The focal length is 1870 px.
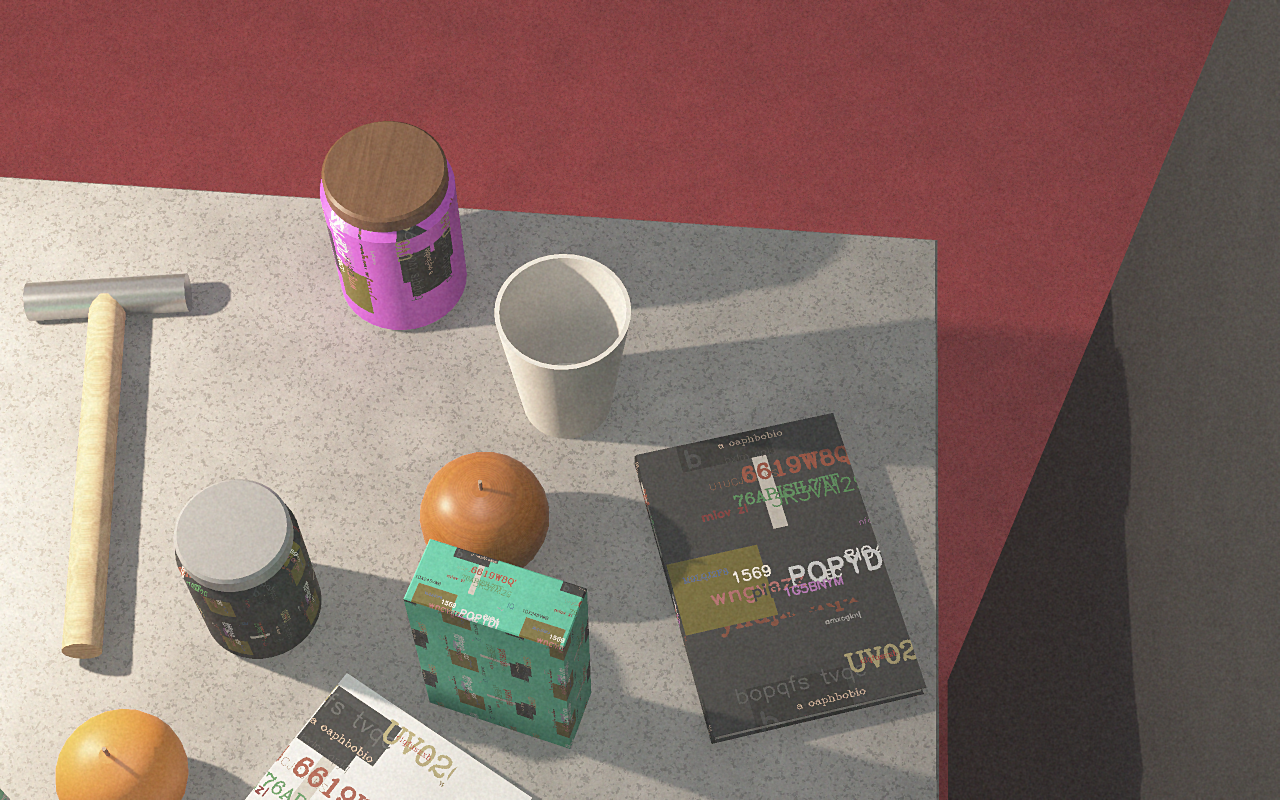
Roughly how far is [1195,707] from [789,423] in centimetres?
32.2

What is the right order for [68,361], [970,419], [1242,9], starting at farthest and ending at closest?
1. [970,419]
2. [68,361]
3. [1242,9]

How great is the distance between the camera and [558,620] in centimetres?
102.2

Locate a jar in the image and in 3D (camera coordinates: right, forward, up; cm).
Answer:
[247,568], at (-22.8, 108.6, -9.8)

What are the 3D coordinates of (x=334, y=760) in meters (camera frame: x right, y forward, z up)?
(-0.185, 1.128, -0.218)

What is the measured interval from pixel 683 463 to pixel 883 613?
0.166 metres

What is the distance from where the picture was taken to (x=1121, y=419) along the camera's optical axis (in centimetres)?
133.8

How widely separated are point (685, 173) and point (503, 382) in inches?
47.87

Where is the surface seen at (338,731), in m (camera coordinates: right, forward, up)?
(-0.184, 1.137, -0.202)

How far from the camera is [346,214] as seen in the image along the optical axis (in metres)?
1.195

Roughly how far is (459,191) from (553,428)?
4.061 ft

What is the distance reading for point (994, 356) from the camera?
232.1cm

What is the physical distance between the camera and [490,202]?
2.430 metres

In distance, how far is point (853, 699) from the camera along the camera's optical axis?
1.160 m

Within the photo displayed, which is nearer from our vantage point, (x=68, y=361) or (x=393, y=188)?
(x=393, y=188)

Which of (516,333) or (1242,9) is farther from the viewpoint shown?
(516,333)

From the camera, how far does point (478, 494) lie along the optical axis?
1157 millimetres

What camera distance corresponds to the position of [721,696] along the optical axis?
116.0 cm
